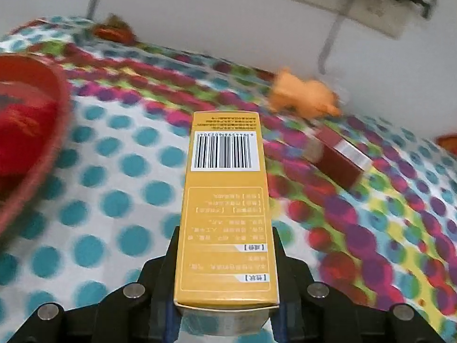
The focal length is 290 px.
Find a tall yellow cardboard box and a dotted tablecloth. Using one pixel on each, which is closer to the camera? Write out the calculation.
Tall yellow cardboard box: at (223, 209), depth ~ 9.1 cm
Dotted tablecloth: at (114, 199), depth ~ 20.6 cm
Compare the depths: 9.1 < 20.6
Closer to the camera: tall yellow cardboard box
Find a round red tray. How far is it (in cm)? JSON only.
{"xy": [52, 145], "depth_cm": 18.1}
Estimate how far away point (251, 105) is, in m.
0.32
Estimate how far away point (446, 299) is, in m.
0.17
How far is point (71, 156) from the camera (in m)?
0.23
